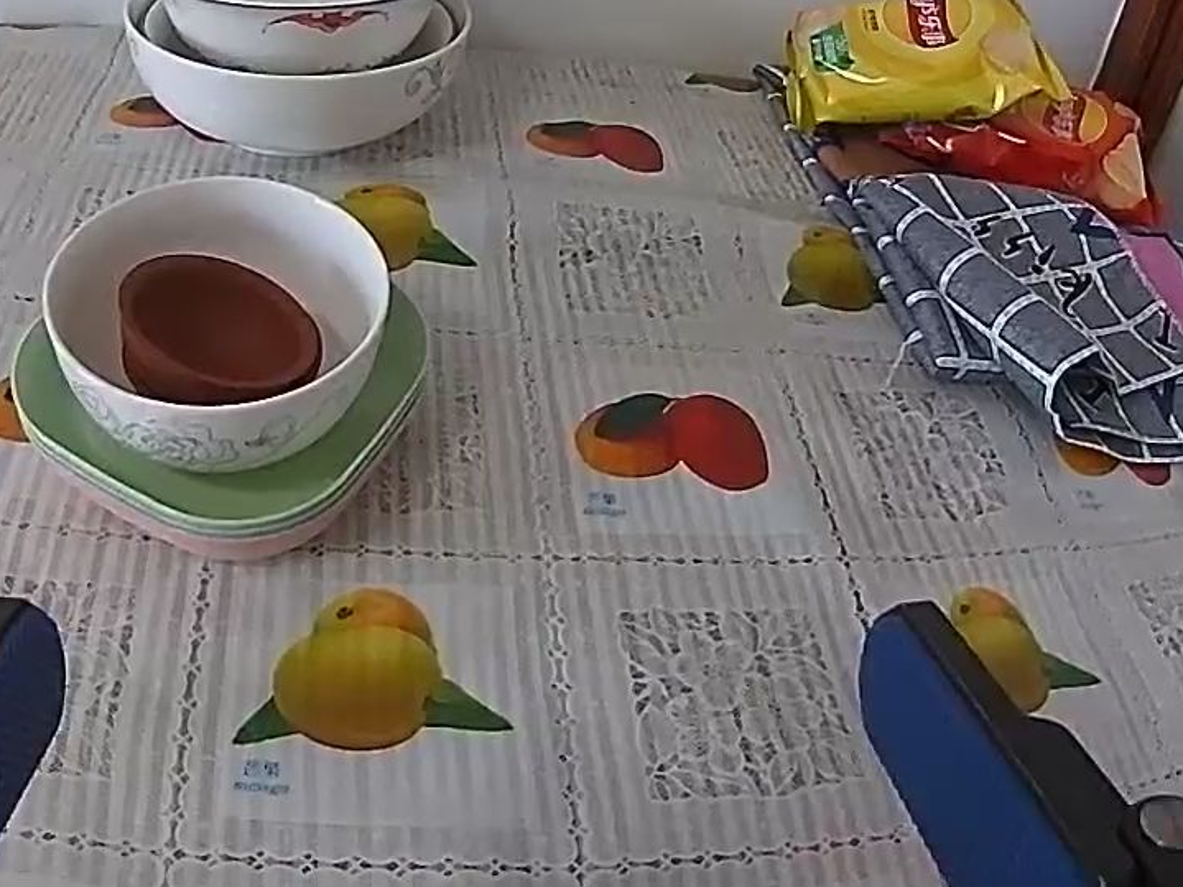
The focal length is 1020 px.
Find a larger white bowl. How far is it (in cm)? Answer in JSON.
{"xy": [300, 107], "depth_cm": 49.3}
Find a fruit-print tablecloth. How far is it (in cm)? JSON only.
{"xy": [431, 831], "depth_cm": 28.1}
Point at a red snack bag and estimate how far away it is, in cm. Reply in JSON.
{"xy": [1065, 140], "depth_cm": 57.9}
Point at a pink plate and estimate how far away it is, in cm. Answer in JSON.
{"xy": [250, 547], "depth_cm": 33.0}
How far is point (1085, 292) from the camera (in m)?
0.500
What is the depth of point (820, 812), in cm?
29.5
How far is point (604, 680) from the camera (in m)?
0.331
